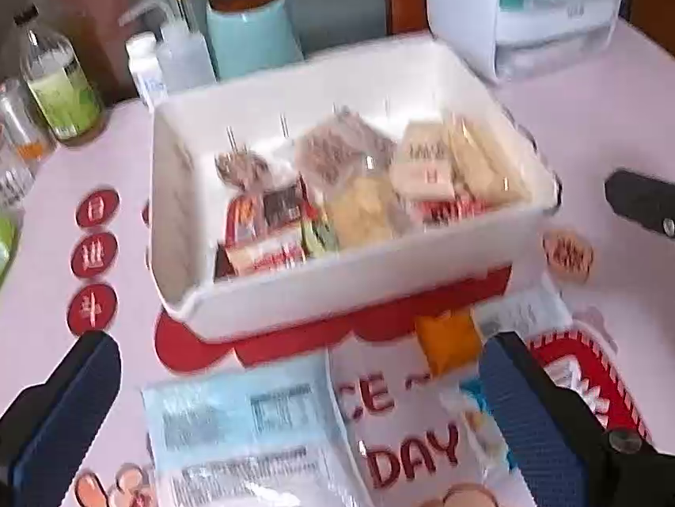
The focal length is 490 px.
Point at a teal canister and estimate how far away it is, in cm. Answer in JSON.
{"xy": [247, 17], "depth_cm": 51.4}
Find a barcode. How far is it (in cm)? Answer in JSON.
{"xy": [194, 428], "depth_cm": 31.1}
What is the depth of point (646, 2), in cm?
166.2
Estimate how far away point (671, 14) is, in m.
1.537
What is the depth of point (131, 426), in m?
0.342
